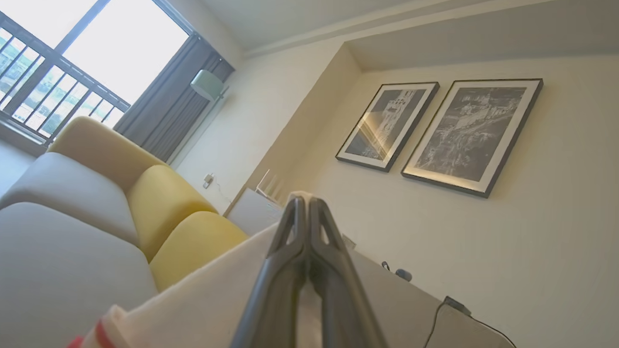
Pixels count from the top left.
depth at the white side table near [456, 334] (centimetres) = 73.7
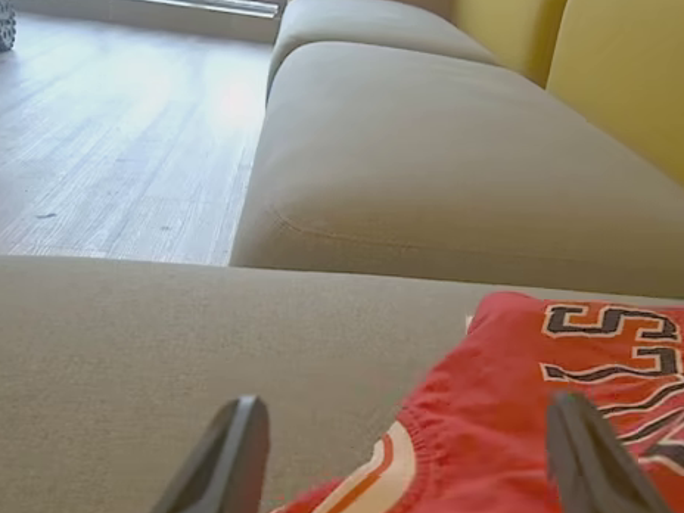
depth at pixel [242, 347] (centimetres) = 38.4
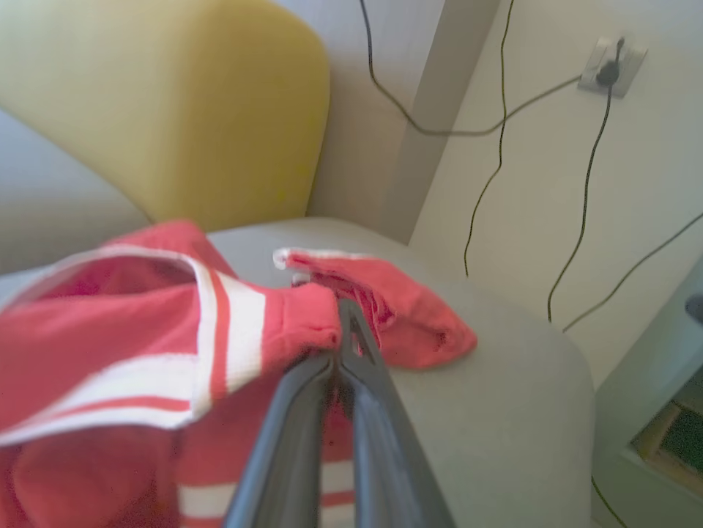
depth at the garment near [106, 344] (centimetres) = 11.8
